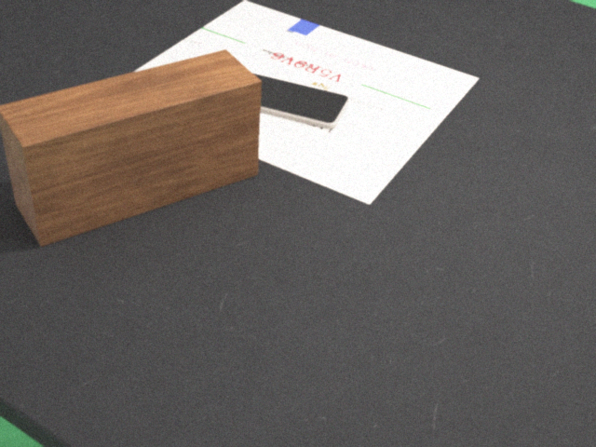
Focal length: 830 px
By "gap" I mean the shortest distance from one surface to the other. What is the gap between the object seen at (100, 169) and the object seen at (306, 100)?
71 millimeters
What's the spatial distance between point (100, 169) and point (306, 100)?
319 millimeters
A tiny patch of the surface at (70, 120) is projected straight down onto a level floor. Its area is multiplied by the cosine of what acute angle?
0°
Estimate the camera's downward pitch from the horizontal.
40°
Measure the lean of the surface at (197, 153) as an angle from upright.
0°
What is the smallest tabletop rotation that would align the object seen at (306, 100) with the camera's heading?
74°
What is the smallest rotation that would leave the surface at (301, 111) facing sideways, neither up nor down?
89°
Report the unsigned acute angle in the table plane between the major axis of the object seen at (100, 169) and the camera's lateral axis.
33°
